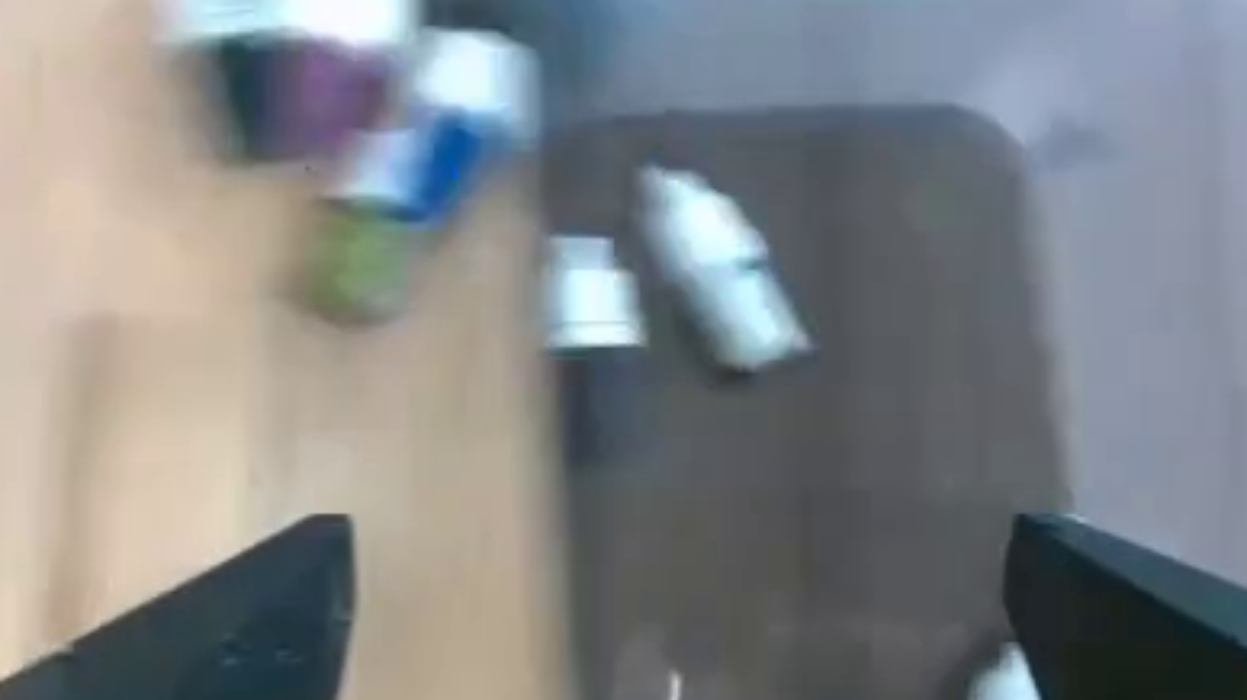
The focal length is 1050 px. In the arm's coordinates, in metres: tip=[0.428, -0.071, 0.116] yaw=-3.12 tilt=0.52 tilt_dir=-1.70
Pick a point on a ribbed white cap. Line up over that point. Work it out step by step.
Ribbed white cap: pixel (345, 1)
Where the gripper would land: (609, 567)
Offset right in the image ≈ -0.057 m
Offset up in the image ≈ 0.113 m
Image right, in the arm's axes = (cos(yaw), sin(yaw)) = (cos(-3.12), sin(-3.12)) = (-1.000, -0.022)
Image up, in the arm's axes = (-sin(yaw), cos(yaw)) = (0.022, -1.000)
Move = offset right · image right + offset up · image up = -0.057 · (-1.000, -0.022) + 0.113 · (0.022, -1.000) = (0.059, -0.112) m
Target = tip + move = (0.428, -0.071) + (0.059, -0.112) = (0.487, -0.183) m
Distance to move = √(0.059² + (-0.112)²) = 0.127 m
Lined up before moving (within 0.02 m)? 0.127 ≥ 0.02, so no
